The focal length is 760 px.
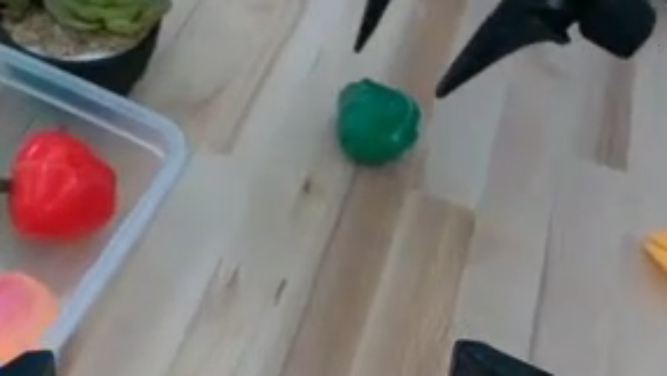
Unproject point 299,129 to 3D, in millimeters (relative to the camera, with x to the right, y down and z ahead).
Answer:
(-24, -38, 505)

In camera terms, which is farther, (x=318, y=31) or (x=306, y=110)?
(x=318, y=31)

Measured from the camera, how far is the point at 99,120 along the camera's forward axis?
1.293 ft

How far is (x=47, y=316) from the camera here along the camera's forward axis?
1.084ft

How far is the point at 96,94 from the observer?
0.387 metres

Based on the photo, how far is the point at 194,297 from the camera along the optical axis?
1.331ft

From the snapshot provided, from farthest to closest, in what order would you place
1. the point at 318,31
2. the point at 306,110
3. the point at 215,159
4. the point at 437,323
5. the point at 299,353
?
the point at 318,31 → the point at 306,110 → the point at 215,159 → the point at 437,323 → the point at 299,353

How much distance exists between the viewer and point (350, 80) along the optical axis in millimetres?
547

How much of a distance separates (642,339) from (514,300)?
0.074 metres

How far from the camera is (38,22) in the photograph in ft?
1.394

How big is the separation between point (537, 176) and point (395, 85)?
11.3 centimetres

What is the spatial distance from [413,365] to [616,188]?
210 mm

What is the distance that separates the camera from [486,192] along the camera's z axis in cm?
50.9

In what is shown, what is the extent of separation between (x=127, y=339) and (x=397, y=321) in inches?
5.91

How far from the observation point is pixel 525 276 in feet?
1.552

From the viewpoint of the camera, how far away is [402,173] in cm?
50.3

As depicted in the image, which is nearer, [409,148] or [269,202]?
[269,202]

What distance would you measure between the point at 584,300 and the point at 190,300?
0.757 feet

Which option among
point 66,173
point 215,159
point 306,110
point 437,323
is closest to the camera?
point 66,173

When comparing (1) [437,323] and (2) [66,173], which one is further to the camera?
(1) [437,323]

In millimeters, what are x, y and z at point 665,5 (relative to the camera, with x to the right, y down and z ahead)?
(264, -147, 696)

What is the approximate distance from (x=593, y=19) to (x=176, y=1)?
283 millimetres

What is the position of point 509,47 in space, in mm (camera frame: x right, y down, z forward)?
(95, -78, 460)
